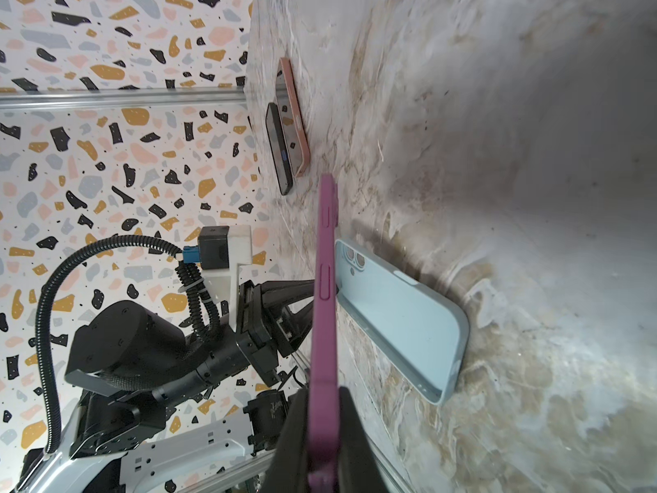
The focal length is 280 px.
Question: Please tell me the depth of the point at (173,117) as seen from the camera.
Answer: 31.2 in

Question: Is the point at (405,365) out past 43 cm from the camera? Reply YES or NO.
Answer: NO

